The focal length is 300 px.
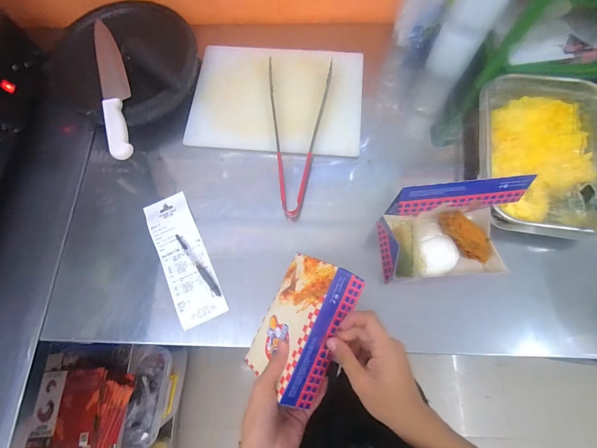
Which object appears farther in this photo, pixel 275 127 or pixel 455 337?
pixel 455 337

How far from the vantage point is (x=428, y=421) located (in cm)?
32.4

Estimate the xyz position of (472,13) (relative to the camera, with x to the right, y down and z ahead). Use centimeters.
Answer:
(29.1, -35.2, 50.2)

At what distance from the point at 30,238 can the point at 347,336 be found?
65.6cm

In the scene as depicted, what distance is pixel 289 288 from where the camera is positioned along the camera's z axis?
1.433 ft

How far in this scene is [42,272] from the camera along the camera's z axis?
62.7 cm

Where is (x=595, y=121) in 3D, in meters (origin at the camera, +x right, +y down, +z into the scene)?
(0.517, -0.178, 0.522)

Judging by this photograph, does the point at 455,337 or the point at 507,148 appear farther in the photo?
the point at 455,337

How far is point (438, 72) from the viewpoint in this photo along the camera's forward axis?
0.629m

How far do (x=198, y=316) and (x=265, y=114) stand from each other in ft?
1.299

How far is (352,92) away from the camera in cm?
61.5

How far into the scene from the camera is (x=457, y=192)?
40.3 cm

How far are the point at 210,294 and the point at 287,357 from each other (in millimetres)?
195

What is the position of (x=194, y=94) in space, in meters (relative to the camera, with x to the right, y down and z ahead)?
(-0.212, -0.264, 0.613)

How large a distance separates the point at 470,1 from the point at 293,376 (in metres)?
0.637

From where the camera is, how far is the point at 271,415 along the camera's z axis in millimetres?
350

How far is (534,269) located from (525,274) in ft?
0.069

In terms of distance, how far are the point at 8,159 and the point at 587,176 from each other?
1041 mm

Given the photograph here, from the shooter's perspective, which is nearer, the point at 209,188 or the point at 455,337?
the point at 209,188

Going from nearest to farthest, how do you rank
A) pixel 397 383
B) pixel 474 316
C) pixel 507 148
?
pixel 397 383, pixel 507 148, pixel 474 316

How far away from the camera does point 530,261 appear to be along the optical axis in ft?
2.005

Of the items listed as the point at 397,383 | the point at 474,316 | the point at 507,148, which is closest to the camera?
the point at 397,383

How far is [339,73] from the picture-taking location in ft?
2.070
